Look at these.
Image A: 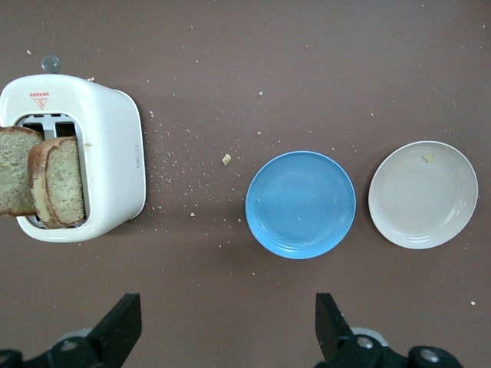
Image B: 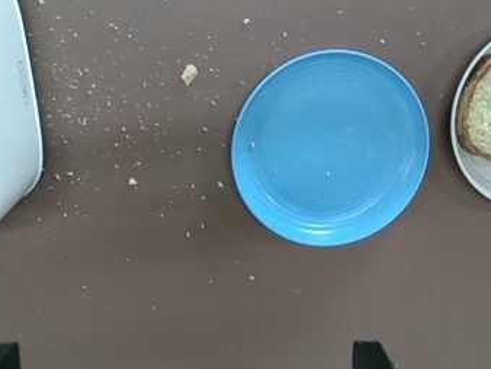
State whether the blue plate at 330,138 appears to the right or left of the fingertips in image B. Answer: Right
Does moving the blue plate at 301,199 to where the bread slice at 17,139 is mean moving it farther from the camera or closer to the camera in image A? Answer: Closer
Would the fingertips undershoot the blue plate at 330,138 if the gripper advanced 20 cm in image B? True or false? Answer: True
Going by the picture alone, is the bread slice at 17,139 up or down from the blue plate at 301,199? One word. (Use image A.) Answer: Up
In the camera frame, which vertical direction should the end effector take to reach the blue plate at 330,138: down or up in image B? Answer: Up
